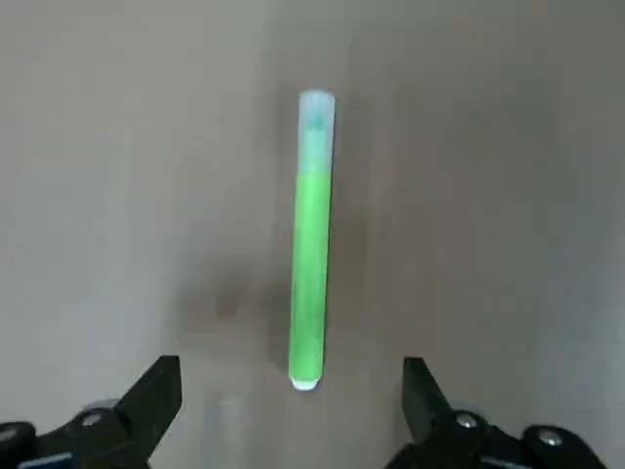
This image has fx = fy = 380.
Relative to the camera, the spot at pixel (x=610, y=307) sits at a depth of 17.9 cm.
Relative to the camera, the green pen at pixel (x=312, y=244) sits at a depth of 17.0 cm.
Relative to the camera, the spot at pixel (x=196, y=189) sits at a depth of 17.4 cm.
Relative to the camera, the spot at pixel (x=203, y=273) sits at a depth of 17.8 cm.
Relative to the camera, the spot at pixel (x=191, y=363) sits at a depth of 18.3 cm.
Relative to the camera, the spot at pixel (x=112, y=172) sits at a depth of 17.3 cm.
